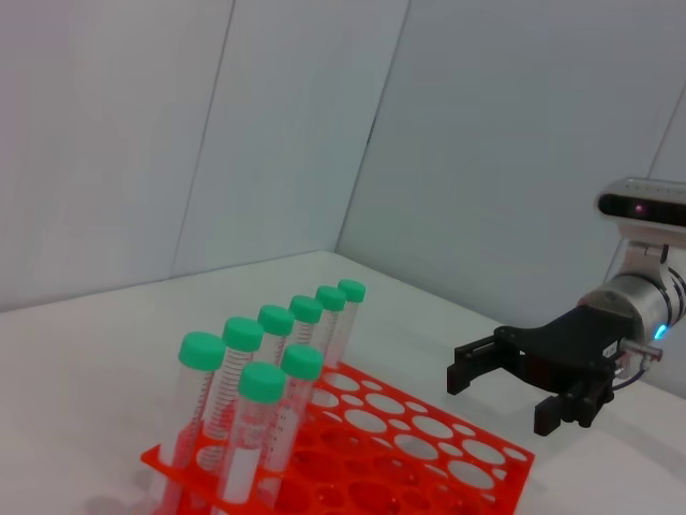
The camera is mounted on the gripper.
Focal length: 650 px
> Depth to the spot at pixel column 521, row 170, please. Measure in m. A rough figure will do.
0.91 metres.
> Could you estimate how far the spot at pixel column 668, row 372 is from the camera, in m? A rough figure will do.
0.86 metres.
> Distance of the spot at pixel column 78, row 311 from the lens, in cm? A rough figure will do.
58 centimetres.
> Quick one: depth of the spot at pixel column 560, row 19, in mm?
873 millimetres.
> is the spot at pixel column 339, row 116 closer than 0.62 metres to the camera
No.
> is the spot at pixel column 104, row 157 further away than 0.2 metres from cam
Yes.
